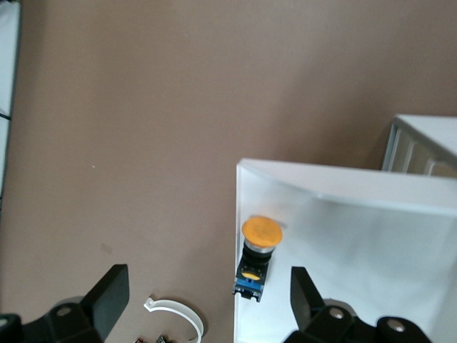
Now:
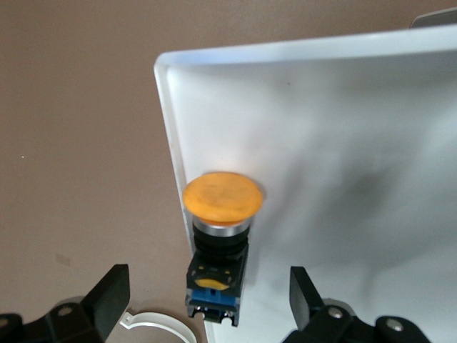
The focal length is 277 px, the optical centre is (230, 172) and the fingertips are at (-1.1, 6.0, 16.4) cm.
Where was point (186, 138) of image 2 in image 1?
[247, 199]
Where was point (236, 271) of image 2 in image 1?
[264, 271]
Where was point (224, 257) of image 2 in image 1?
[258, 263]
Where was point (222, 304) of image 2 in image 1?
[253, 288]
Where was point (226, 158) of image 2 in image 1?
[264, 210]
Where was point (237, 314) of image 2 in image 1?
[260, 294]
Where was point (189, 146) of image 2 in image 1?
[248, 202]
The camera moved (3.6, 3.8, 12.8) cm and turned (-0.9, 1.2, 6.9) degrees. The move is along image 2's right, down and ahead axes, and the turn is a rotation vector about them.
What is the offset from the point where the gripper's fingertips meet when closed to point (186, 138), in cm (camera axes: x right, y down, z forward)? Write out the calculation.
Same point in image 1: (247, 199)
Lens distortion: small
Without the rotation = (247, 199) rotated by (0.9, -1.2, -6.9) degrees = (244, 193)
Disparity in x = 244 - 186 = 58 px
Pixels from centre = 244 - 230 = 14 px
Depth = (focal length * move right - pixels from centre * move ahead) / disparity = (277 * 3.6 - 14 * 12.8) / 58 = (997.2 - 179.2) / 58 = 818 / 58 = 14.1 cm
Right of the camera = (x - centre x) * depth / focal length = (186 - 230) * 14.1 / 277 = -2.2 cm
Down from the camera = (y - centre y) * depth / focal length = (138 - 172) * 14.1 / 277 = -1.7 cm
From the fingertips = (right, down, depth) - fingertips = (-2.2, -1.7, 14.1) - (-1.1, 6.0, 16.4) = (-1.1, -7.7, -2.3) cm
Between the fingers? no
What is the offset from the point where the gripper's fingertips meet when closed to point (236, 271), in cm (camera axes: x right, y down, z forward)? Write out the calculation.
Same point in image 1: (264, 271)
Lens distortion: small
Without the rotation = (264, 271) rotated by (0.9, -1.2, -6.9) degrees = (269, 261)
Disparity in x = 269 - 236 = 33 px
Pixels from centre = 269 - 230 = 39 px
Depth = (focal length * move right - pixels from centre * move ahead) / disparity = (277 * 3.6 - 39 * 12.8) / 33 = (997.2 - 499.2) / 33 = 498 / 33 = 15.1 cm
Right of the camera = (x - centre x) * depth / focal length = (236 - 230) * 15.1 / 277 = 0.3 cm
Down from the camera = (y - centre y) * depth / focal length = (271 - 172) * 15.1 / 277 = 5.4 cm
From the fingertips = (right, down, depth) - fingertips = (0.3, 5.4, 15.1) - (-1.1, 6.0, 16.4) = (1.4, -0.6, -1.3) cm
Between the fingers? yes
